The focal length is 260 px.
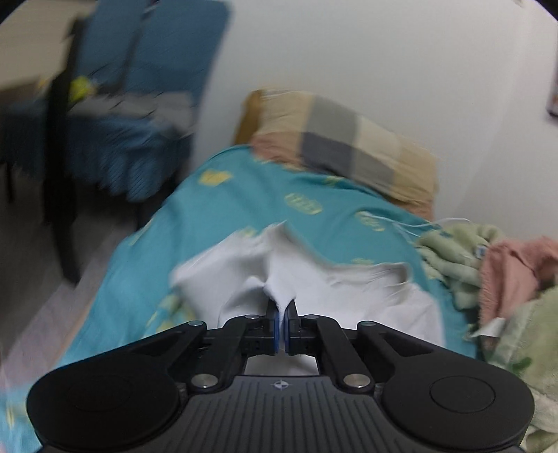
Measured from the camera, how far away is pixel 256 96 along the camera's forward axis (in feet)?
2.600

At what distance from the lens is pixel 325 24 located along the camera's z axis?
2.362 feet

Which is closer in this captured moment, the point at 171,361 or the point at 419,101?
the point at 171,361

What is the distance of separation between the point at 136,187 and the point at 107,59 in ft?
1.965

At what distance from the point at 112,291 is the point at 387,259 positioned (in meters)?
0.427

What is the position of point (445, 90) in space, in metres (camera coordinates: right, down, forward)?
(0.700, -0.655, 0.805)

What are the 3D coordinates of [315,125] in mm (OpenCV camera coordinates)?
(100, -352, 718)

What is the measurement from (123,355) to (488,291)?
22.15 inches

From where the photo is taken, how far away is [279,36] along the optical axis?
758 millimetres

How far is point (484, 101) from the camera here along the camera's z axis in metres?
0.795

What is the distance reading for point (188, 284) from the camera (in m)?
0.188

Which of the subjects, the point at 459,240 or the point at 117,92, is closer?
the point at 459,240

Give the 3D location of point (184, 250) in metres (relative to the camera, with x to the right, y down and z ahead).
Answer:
(-0.112, 0.008, 0.285)

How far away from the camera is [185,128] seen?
2.297 feet

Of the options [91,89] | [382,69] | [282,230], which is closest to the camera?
[282,230]

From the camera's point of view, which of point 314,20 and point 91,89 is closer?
point 91,89

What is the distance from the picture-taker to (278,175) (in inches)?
22.23

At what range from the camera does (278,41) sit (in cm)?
77.1

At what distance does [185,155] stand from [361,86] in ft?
2.463

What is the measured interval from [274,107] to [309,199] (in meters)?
0.423

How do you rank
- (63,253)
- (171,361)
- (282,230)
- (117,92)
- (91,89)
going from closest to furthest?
(171,361)
(282,230)
(63,253)
(91,89)
(117,92)

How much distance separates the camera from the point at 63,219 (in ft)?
1.519

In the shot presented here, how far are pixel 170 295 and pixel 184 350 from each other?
160 mm
